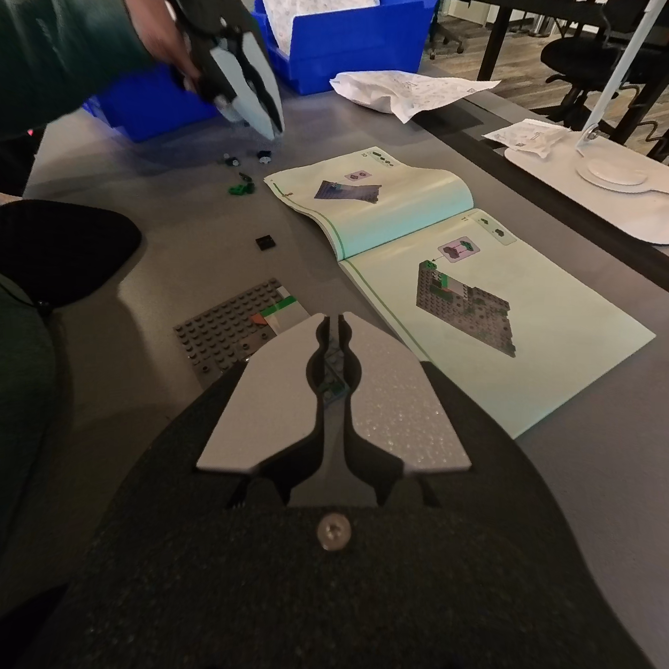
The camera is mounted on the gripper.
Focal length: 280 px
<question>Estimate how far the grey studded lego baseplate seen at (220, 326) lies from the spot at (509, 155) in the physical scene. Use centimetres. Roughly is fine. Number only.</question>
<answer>43</answer>
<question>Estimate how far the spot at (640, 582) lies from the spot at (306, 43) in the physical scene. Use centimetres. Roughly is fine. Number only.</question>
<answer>72</answer>
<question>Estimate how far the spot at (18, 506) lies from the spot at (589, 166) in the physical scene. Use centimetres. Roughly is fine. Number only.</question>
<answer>62</answer>
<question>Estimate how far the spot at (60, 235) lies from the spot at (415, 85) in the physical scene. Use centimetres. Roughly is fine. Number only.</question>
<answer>57</answer>
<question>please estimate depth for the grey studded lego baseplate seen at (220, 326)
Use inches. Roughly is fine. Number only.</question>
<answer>9</answer>
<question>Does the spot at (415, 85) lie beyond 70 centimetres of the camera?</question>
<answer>Nope</answer>
